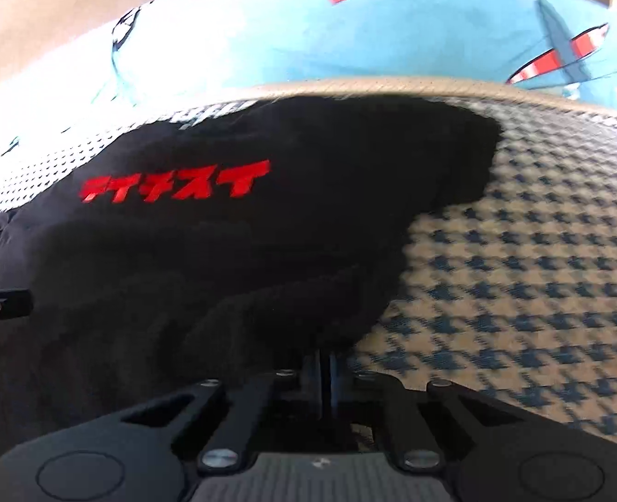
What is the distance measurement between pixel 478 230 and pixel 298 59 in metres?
0.321

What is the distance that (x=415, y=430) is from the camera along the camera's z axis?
62mm

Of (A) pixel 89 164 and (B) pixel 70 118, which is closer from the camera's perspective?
(A) pixel 89 164

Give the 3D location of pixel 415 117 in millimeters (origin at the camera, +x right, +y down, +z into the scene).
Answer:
(77, -98, 228)

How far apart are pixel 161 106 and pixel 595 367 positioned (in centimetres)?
56.4

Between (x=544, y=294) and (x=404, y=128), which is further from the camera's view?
(x=404, y=128)

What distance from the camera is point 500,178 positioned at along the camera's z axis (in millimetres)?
247

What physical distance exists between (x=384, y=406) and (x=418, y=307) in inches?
4.77

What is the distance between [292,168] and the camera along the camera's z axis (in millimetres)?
261

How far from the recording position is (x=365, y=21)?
355 mm

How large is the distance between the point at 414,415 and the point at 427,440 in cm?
1.1

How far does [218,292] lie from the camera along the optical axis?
7.33 inches

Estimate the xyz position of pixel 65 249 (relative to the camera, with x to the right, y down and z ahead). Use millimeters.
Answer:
(-183, -5, 213)

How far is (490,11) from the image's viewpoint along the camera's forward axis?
0.311m

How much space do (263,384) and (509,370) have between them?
135mm

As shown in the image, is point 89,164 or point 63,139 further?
point 63,139

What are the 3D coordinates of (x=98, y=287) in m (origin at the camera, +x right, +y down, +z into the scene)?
(-0.137, 0.021, 0.194)

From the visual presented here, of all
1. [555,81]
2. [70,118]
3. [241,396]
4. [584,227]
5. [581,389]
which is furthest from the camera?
[70,118]

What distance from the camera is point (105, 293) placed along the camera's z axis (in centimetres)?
19.0

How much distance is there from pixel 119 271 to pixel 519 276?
0.840ft

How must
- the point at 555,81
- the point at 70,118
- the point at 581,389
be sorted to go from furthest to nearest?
the point at 70,118 > the point at 555,81 > the point at 581,389

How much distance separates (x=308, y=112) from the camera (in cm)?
27.0

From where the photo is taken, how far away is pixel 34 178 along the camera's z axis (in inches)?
16.75
